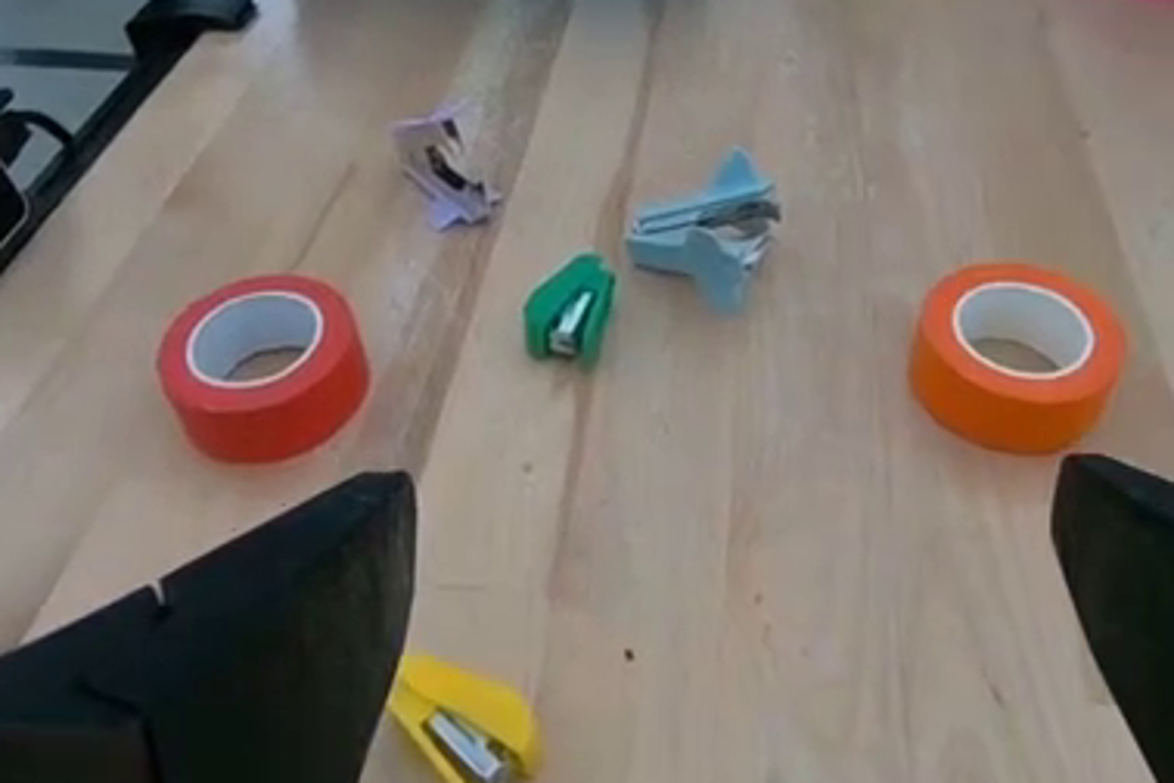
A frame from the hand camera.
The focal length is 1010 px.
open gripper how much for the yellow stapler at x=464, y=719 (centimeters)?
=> Something like 2.5 centimeters.
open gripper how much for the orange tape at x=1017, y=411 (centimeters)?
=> Something like 5.9 centimeters.
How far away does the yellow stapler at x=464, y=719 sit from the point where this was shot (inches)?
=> Somewhere near 9.3 inches.
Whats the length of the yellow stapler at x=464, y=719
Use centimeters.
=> It measures roughly 3.6 centimeters.
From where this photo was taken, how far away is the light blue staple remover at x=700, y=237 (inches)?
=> 13.6 inches, roughly.
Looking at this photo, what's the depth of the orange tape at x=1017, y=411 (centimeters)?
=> Approximately 29.5 centimeters.
